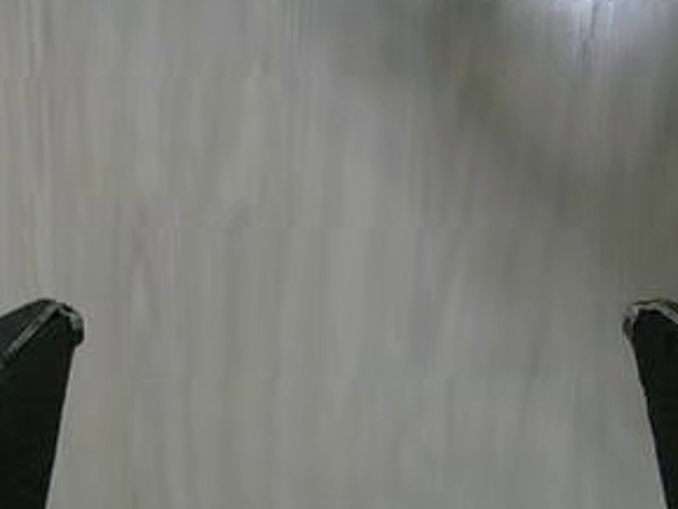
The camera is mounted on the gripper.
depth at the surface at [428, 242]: 26.3 inches
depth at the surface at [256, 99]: 25.9 inches
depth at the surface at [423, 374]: 27.7 inches
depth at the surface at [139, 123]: 26.7 inches
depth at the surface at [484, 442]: 27.9 inches
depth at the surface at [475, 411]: 27.7 inches
